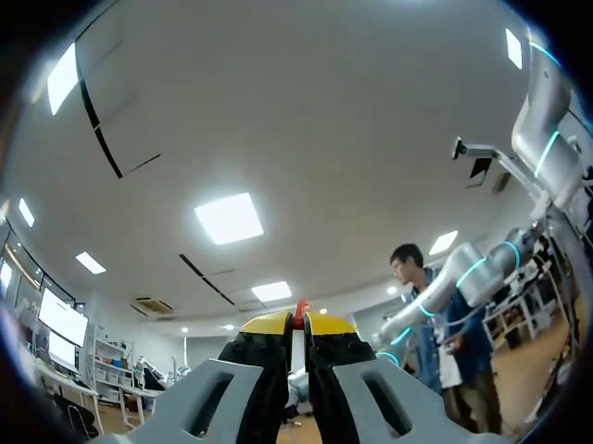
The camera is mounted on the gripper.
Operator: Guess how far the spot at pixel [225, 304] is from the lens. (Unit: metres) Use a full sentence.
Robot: In camera coordinates, the spot at pixel [225, 304] has a depth of 3.40m.
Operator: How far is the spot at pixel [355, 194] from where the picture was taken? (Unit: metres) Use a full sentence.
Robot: The distance from the camera to the spot at pixel [355, 194] is 2.07m.
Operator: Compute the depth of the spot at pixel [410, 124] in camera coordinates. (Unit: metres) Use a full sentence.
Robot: From the lens, the spot at pixel [410, 124] is about 1.49m away.
